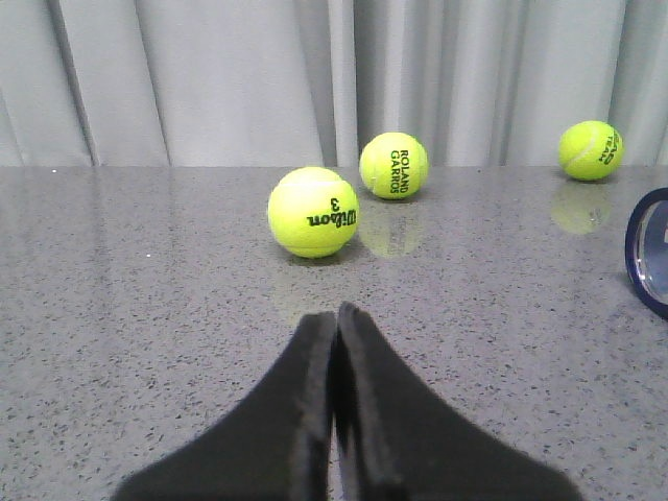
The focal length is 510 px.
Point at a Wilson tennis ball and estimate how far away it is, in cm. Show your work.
Position in the image: (314, 208)
Edges: (267, 212), (358, 212)
Size in pixels = 358 − 267 = 91 px
Physical size ≈ 6.6 cm
Depth = focal length × physical size / size in pixels = 510 × 6.6 / 91 = 37.0 cm
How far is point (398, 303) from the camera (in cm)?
32.5
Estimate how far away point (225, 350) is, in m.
0.282
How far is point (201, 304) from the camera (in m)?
0.330
